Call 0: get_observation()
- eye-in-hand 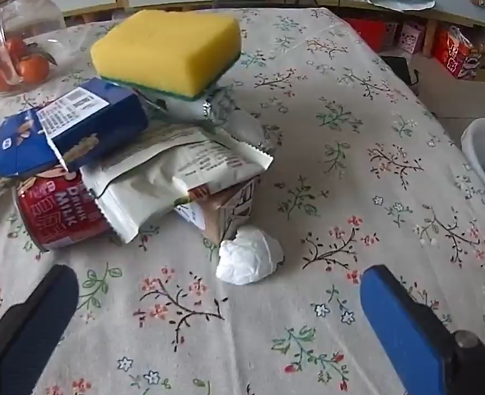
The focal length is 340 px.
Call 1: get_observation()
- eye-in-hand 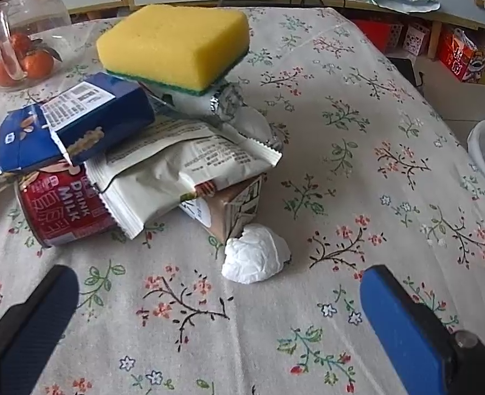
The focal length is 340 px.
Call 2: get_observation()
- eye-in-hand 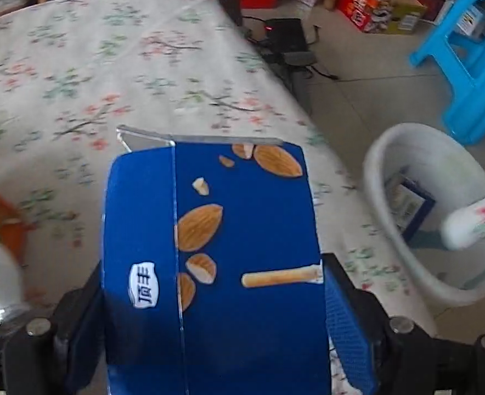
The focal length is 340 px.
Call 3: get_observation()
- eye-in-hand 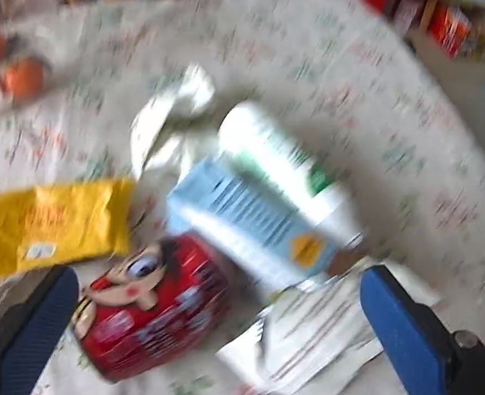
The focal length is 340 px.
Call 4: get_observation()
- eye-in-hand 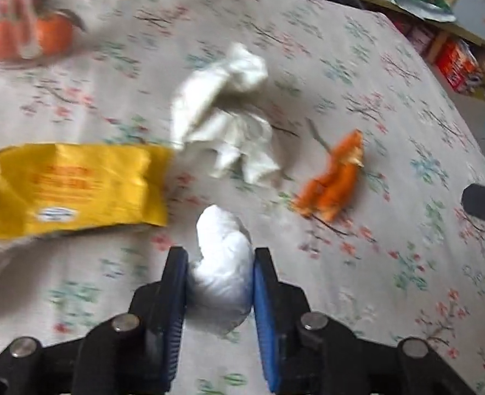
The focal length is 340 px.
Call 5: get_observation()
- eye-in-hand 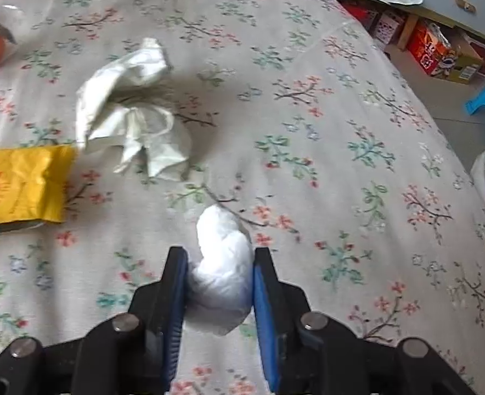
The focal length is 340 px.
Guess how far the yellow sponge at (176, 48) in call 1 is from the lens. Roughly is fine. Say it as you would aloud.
sixteen centimetres
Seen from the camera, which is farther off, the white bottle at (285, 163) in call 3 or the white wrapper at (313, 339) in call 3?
the white bottle
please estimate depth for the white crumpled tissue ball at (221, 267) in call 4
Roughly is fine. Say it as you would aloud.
eleven centimetres
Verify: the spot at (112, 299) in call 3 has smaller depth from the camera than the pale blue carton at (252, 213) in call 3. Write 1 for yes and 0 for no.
1
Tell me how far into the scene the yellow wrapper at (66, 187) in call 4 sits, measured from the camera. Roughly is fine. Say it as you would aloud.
seventeen centimetres
